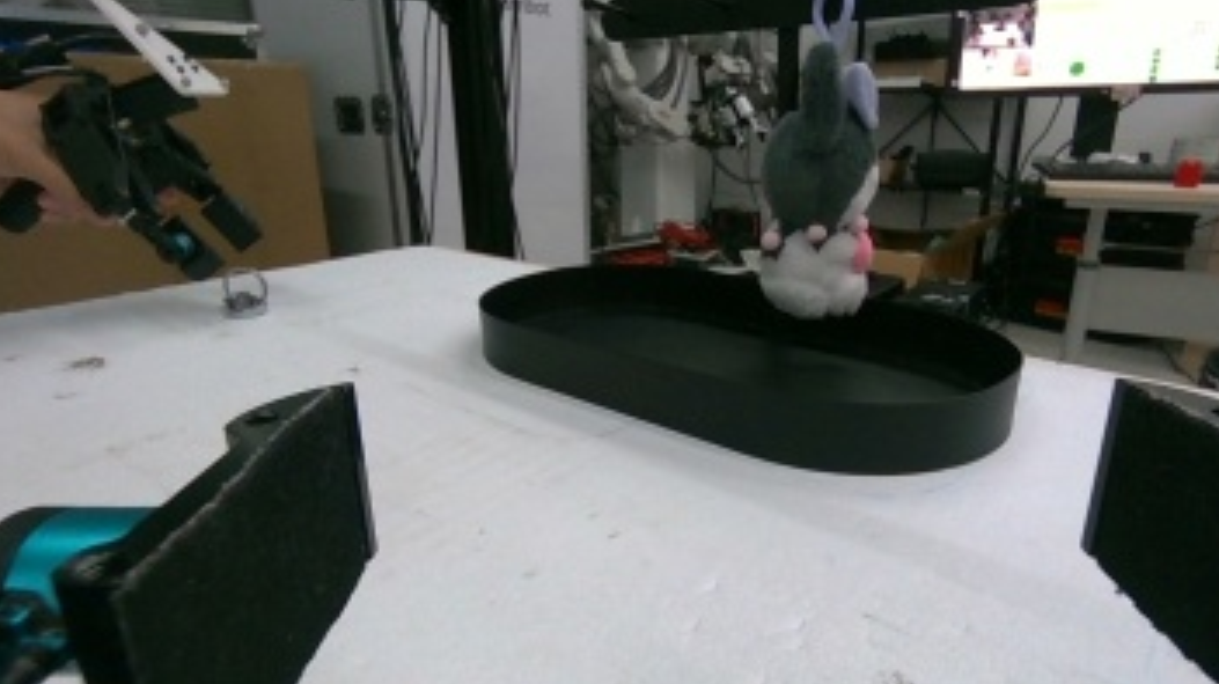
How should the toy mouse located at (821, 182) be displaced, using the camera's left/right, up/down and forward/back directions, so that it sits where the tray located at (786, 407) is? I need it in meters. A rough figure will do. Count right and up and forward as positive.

(-0.03, -0.10, -0.06)

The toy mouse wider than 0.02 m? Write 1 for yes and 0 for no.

1

